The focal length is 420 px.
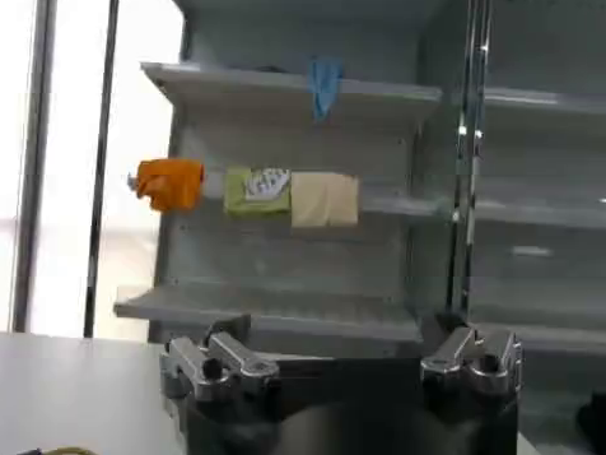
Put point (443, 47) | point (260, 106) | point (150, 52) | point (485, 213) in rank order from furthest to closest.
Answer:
point (150, 52) > point (260, 106) > point (443, 47) > point (485, 213)

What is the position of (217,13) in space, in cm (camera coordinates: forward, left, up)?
(161.1, 32.1, 80.3)

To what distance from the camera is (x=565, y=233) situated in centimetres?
148.5

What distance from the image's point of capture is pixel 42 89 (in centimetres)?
187.2

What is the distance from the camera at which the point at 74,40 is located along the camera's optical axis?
186.2cm

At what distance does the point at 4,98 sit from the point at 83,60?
392 millimetres

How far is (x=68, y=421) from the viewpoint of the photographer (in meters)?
0.421

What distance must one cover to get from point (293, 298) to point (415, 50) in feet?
3.379

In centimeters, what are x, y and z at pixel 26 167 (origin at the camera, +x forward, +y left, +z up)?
(186.6, 118.3, 25.5)

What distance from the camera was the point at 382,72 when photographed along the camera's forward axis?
159.3 cm

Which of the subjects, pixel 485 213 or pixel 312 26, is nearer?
pixel 485 213

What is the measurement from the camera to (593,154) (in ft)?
4.944

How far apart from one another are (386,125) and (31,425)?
1.354 metres

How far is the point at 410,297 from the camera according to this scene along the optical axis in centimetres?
147.4

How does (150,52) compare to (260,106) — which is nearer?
(260,106)

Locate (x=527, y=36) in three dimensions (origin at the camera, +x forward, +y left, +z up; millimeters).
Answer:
(1349, -743, 630)

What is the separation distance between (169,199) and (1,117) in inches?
48.64

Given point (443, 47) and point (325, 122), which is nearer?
point (443, 47)

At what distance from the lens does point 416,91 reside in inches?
48.58

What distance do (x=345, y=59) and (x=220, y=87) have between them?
0.550 meters

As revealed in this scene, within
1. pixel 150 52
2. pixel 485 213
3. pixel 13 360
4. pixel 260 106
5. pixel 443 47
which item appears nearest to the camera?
pixel 13 360

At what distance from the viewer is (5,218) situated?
1902 mm

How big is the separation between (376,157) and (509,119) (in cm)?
47.8
